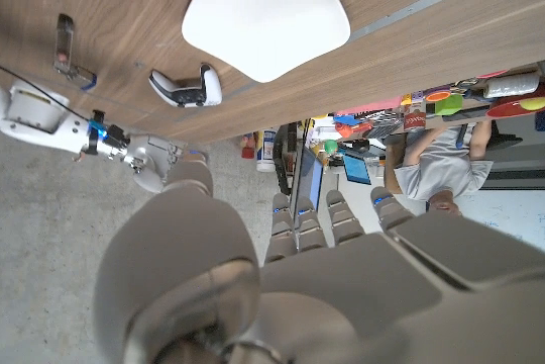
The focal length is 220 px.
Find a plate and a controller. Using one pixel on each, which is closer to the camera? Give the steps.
Plate: at (264, 36), depth ≈ 36.1 cm
Controller: at (186, 88), depth ≈ 50.7 cm
Comparison: 36.1 < 50.7
Closer to the camera: plate
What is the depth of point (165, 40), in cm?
40.5
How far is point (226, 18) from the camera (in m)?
0.329
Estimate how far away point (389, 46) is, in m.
0.385
